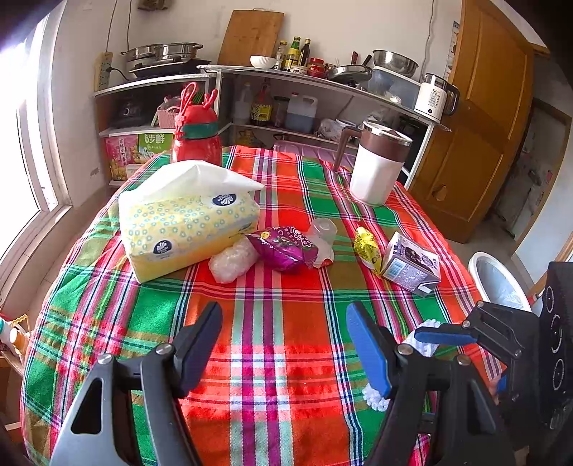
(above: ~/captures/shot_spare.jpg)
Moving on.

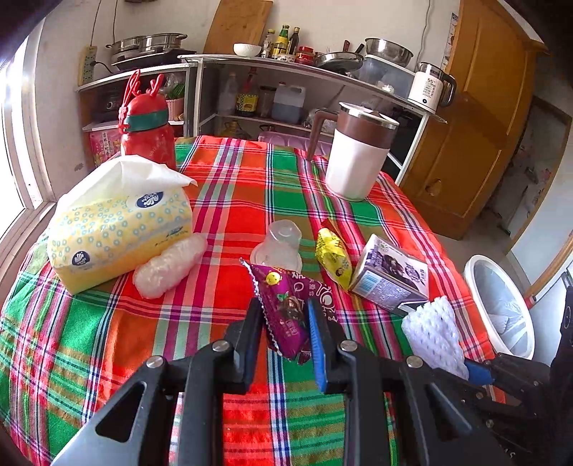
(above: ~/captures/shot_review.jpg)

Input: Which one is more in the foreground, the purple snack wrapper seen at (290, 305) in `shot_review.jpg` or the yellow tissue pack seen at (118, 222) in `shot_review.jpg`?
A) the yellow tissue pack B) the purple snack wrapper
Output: B)
